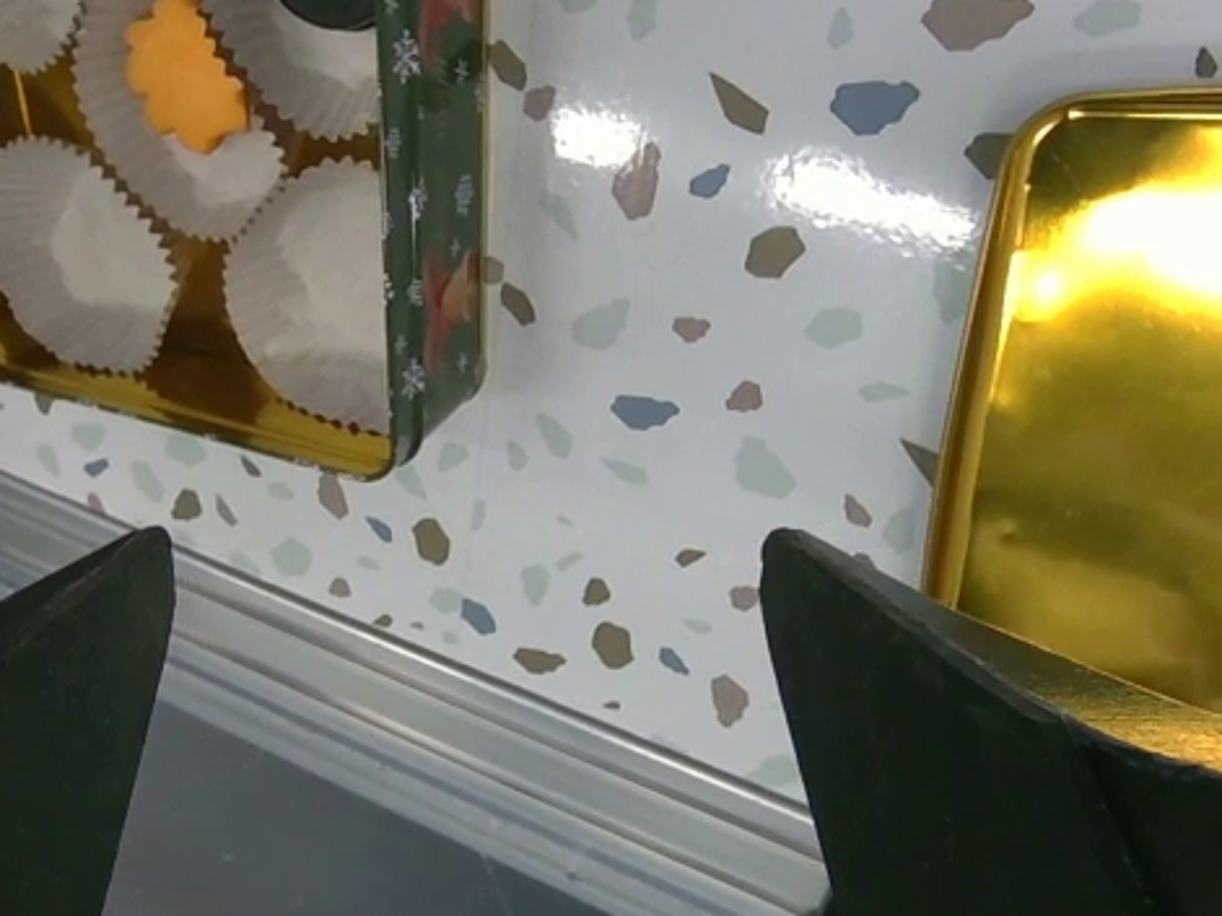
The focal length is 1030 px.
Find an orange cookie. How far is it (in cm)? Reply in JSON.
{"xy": [175, 66], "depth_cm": 28.3}
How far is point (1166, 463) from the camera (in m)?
0.237
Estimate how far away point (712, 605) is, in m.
0.315
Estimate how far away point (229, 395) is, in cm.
32.3
